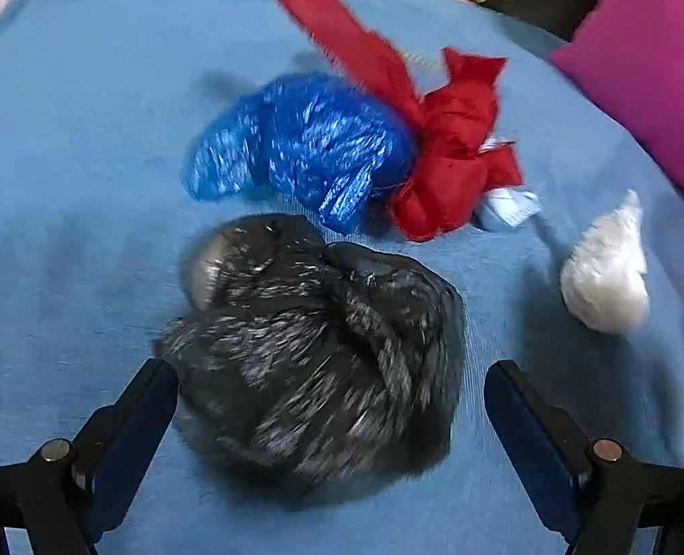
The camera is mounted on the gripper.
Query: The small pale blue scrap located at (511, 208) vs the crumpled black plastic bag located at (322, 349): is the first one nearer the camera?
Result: nope
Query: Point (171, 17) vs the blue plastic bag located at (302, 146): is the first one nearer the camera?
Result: nope
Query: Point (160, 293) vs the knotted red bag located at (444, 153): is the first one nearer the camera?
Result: yep
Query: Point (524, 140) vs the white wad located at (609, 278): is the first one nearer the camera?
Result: nope
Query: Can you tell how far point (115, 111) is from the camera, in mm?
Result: around 219 mm
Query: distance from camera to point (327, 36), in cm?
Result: around 16.5 cm
